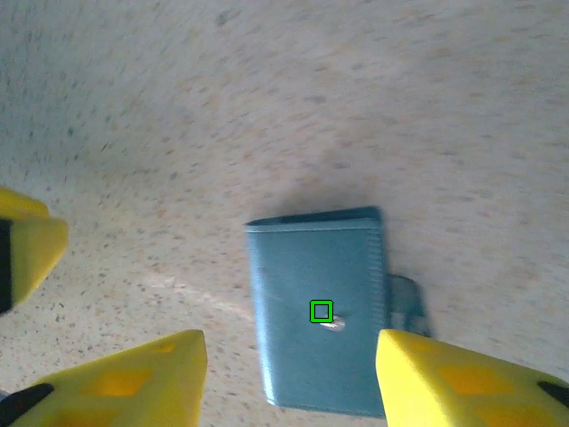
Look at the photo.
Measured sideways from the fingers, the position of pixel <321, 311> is 1.7 centimetres right.
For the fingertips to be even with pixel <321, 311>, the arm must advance 7.2 centimetres.
